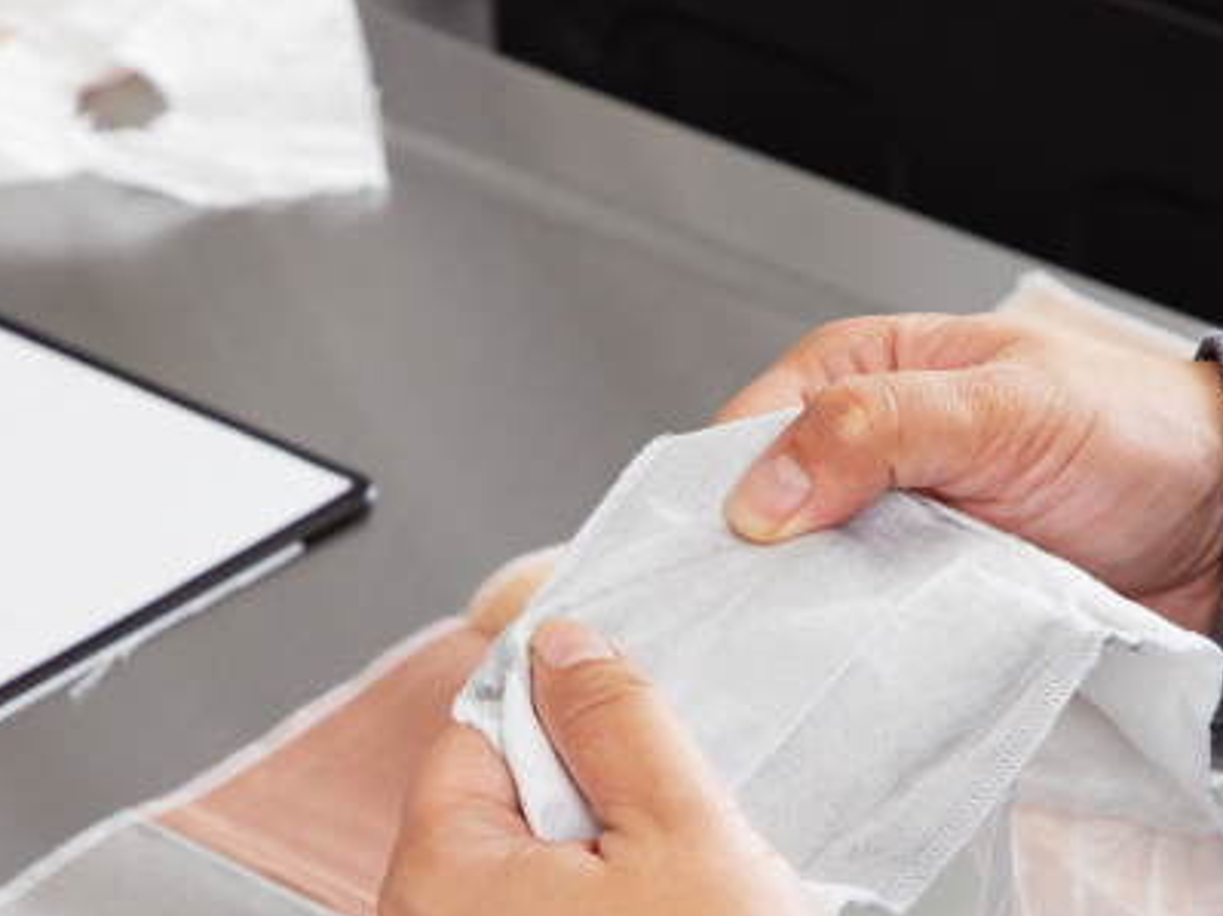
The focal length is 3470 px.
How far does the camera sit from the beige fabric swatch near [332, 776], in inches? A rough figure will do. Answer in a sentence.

Relative to the camera, the beige fabric swatch near [332, 776] sits at a depth of 35 inches.

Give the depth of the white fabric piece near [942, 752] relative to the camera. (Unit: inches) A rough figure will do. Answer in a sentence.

From the lens, the white fabric piece near [942, 752] is about 31 inches away.

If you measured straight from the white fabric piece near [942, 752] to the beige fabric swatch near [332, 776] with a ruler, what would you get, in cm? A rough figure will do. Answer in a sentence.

Between the white fabric piece near [942, 752] and the beige fabric swatch near [332, 776], the distance is 17 centimetres.

